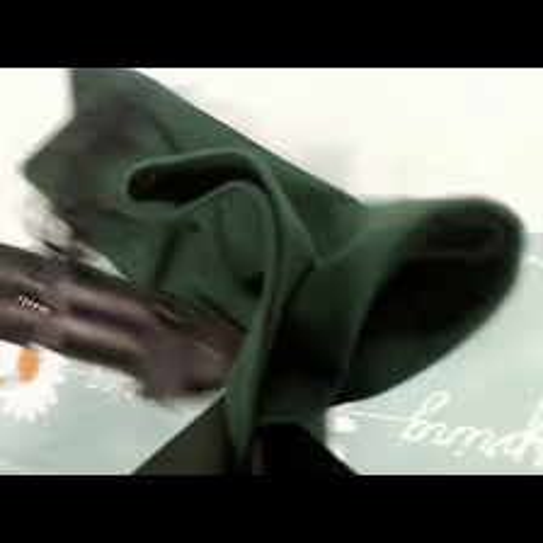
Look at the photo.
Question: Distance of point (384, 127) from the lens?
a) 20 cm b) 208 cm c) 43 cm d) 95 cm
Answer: c

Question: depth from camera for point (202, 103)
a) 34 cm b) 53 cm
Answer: b

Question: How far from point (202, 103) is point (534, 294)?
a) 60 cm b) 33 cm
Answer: b

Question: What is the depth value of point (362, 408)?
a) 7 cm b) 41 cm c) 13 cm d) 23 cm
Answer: b

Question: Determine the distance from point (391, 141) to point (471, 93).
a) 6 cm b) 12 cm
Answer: a

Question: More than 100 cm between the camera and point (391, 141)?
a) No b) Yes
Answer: a

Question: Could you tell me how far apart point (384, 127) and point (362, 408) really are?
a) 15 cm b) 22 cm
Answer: b

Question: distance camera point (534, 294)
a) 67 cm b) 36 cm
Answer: b

